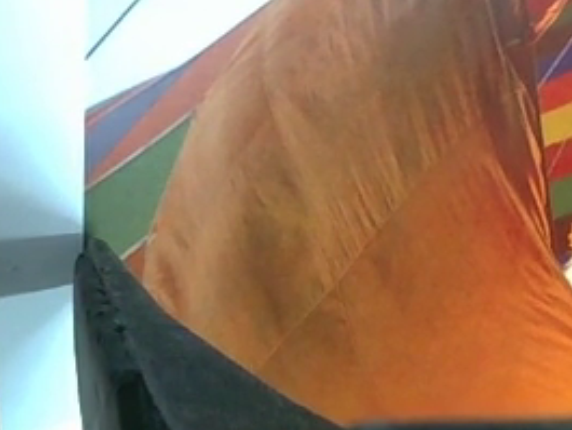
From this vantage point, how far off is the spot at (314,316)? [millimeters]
174 mm.
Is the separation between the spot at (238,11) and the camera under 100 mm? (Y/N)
N.
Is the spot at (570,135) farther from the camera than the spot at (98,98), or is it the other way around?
The spot at (570,135).
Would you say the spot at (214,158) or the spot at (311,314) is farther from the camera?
The spot at (311,314).
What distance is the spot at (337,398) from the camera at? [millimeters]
188 mm.
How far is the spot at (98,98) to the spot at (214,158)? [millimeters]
22 mm.
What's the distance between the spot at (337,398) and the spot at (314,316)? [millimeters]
22 mm.
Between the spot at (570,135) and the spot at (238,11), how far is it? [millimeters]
64 mm.
